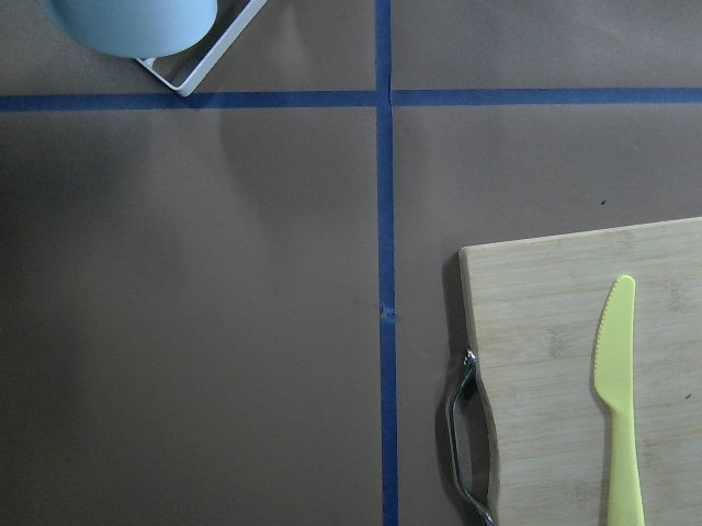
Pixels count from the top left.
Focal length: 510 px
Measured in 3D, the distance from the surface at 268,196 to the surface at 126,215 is 8.7cm.
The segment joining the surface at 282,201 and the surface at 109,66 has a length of 13.5cm.
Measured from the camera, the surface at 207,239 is 31.5cm away.
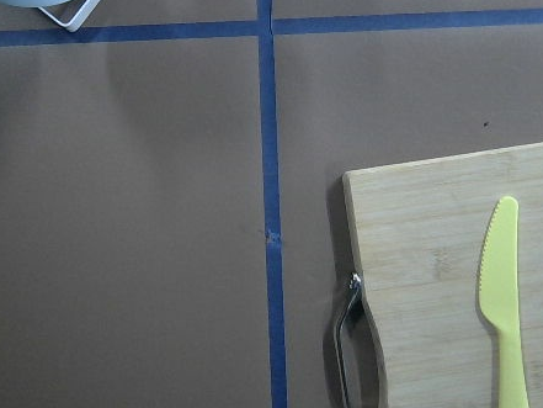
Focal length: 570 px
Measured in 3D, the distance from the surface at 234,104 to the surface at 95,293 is 14.9cm.
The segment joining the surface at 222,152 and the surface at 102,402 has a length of 17.5cm.
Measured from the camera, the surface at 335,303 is 36.9cm away.
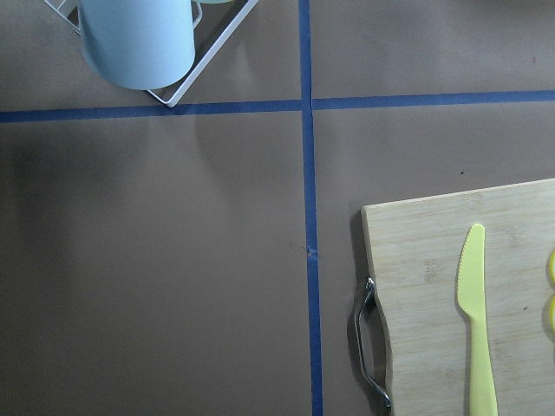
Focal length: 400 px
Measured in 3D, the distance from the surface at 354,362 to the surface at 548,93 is 29.9cm.
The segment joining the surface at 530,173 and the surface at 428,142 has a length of 9.5cm.
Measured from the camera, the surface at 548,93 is 36.2cm away.
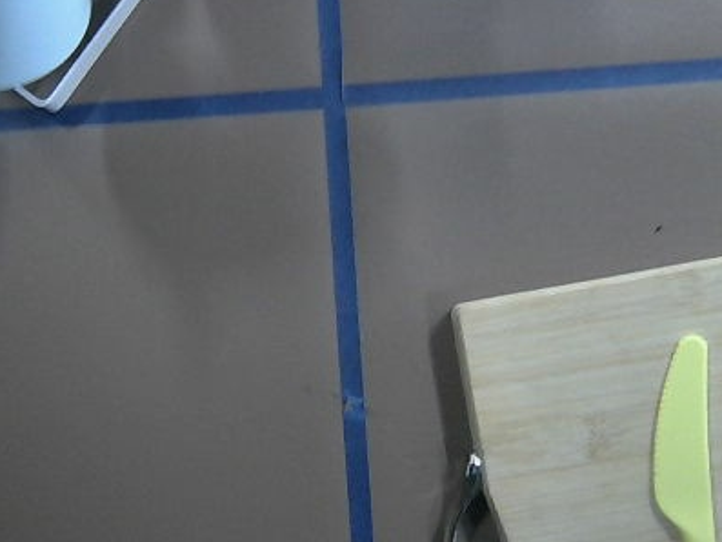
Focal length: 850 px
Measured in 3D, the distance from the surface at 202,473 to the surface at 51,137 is 16.1cm.
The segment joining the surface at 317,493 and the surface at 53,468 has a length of 11.5cm.
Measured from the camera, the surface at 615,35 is 37.5cm away.
